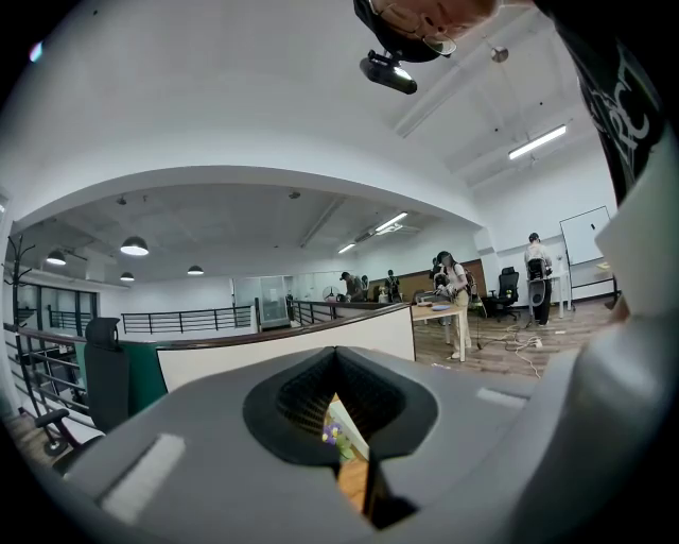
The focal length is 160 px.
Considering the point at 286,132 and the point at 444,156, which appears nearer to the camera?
the point at 286,132

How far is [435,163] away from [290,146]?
8.799 feet

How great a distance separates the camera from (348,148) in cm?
141.9

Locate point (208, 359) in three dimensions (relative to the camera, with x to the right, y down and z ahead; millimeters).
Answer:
(-712, 485, 658)

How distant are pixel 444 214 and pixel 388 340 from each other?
224.9cm

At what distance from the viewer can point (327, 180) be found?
1265 millimetres

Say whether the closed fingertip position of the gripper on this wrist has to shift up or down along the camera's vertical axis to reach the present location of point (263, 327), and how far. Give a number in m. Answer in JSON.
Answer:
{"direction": "down", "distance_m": 2.165}

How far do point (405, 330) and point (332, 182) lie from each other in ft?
4.71

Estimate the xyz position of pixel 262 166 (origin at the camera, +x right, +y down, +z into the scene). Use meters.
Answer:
(-0.560, -0.758, 0.979)

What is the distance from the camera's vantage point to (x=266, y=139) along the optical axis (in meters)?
1.02

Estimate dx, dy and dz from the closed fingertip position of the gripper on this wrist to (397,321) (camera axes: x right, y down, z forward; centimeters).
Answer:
(46.3, 36.4, 112.6)

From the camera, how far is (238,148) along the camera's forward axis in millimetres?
905

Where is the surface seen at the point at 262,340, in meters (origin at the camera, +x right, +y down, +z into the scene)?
(-0.437, 0.398, 0.815)

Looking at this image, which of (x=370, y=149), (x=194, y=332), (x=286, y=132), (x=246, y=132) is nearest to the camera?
(x=246, y=132)

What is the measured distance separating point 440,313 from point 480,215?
10.723ft

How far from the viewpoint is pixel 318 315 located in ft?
12.03

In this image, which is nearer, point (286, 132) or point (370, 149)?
point (286, 132)

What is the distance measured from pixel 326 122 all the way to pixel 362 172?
2.371 feet

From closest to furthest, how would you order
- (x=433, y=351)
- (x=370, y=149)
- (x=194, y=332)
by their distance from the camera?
(x=370, y=149) < (x=433, y=351) < (x=194, y=332)

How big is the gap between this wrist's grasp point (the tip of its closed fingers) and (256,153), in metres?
1.42

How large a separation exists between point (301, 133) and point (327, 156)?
0.34 metres

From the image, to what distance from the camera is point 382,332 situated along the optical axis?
116.2cm

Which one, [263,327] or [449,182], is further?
[263,327]

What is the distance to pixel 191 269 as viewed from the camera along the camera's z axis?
3.87 meters

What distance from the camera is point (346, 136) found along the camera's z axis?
4.726 feet

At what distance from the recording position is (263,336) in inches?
33.07

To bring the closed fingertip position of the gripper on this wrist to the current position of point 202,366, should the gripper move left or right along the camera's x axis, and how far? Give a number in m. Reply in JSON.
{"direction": "left", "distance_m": 0.757}
